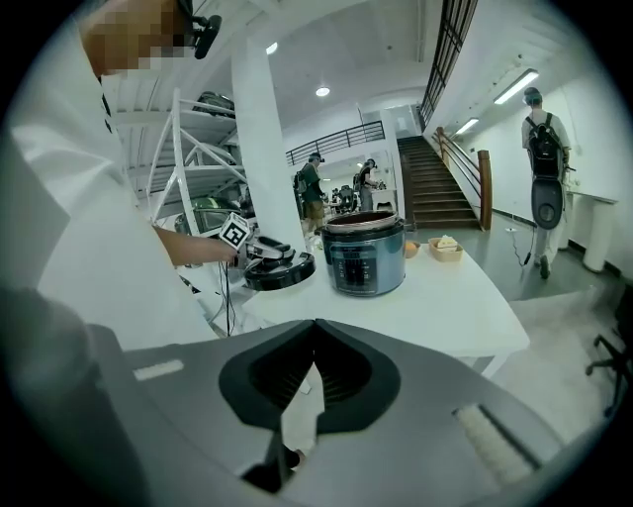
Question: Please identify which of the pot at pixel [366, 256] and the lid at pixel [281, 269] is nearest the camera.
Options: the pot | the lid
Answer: the pot

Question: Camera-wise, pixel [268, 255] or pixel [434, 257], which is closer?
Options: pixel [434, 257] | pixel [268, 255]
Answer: pixel [268, 255]

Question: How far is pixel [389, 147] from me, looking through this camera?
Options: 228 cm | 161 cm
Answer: 228 cm

